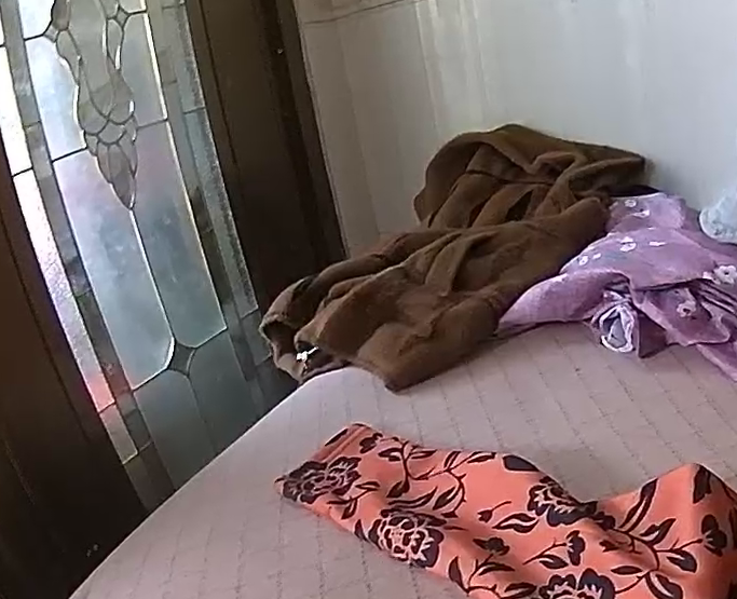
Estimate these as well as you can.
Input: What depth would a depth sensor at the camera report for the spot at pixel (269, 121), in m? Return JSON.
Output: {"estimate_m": 1.188}
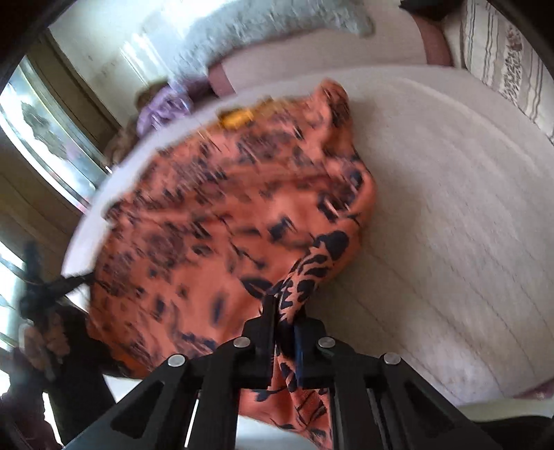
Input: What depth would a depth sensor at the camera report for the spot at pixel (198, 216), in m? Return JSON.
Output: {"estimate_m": 0.232}
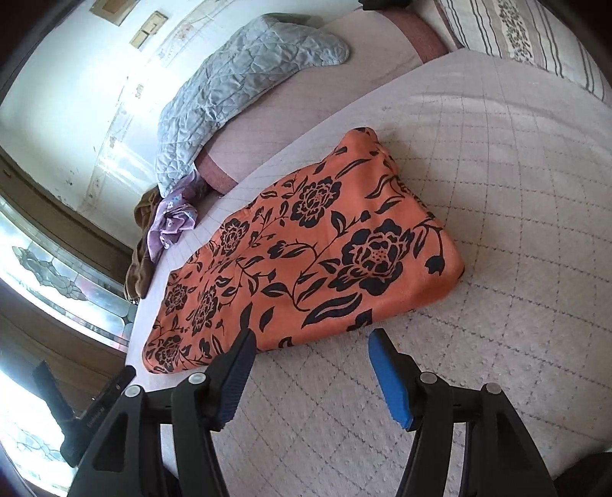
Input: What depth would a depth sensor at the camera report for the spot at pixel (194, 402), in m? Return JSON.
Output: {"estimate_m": 0.060}
